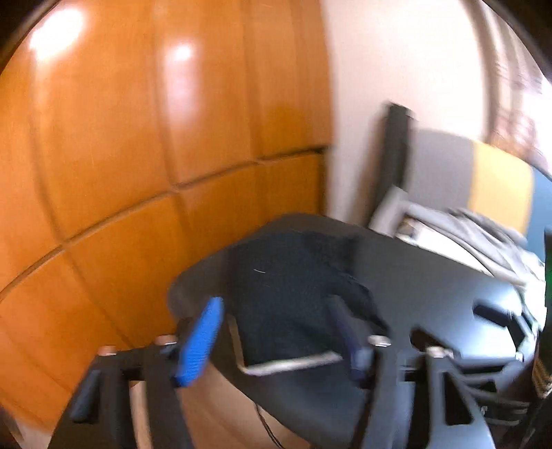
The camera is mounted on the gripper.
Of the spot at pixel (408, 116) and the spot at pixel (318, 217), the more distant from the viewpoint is the spot at pixel (408, 116).
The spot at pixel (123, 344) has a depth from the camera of 53 centimetres.
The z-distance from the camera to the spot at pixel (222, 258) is 56 centimetres.
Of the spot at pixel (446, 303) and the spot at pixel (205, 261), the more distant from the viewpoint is the spot at pixel (205, 261).
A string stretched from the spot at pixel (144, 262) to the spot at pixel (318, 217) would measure 60 centimetres.
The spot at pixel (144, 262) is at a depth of 55 centimetres.
